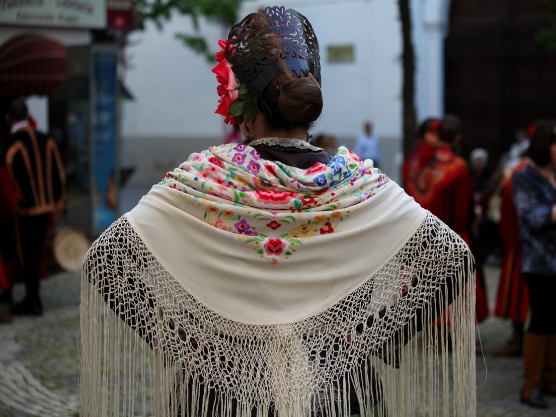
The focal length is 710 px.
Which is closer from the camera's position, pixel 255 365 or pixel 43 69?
pixel 255 365

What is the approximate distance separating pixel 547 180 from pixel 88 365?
11.1 feet

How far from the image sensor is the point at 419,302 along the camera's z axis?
2.12 metres

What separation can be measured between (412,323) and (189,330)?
26.3 inches

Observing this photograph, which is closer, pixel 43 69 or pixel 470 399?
pixel 470 399

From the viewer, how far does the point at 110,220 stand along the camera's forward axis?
36.8ft

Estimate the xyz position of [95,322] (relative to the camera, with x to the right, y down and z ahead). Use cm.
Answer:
(-55, 34, 213)

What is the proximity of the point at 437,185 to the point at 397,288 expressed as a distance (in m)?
3.87

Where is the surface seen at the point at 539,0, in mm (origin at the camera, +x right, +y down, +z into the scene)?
(5919, -4721, 15923)

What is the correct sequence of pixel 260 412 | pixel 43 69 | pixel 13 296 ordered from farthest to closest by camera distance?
1. pixel 43 69
2. pixel 13 296
3. pixel 260 412

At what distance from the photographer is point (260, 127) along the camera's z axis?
6.83ft

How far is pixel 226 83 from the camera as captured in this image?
2102 mm

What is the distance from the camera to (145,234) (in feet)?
6.63

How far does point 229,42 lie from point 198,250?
2.05 feet

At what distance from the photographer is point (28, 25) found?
32.9ft

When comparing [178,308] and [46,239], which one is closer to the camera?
[178,308]

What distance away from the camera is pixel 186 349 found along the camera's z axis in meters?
2.06

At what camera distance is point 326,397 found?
6.63 ft

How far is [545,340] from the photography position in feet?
14.8

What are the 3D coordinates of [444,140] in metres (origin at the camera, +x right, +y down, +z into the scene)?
(1.41, -0.58, 5.98)

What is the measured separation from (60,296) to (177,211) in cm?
610

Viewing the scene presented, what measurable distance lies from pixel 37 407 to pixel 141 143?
19067 mm

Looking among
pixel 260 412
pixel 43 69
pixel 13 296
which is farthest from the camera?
pixel 43 69
